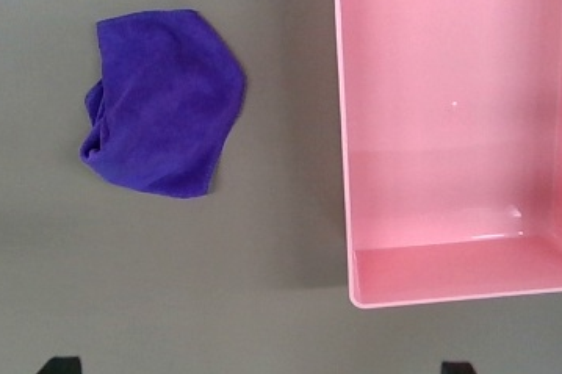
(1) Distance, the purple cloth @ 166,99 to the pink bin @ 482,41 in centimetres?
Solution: 30.7 cm
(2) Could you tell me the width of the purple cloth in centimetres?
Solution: 14.0 cm
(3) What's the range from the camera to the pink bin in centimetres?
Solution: 58.4 cm
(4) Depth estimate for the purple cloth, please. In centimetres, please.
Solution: 56.9 cm
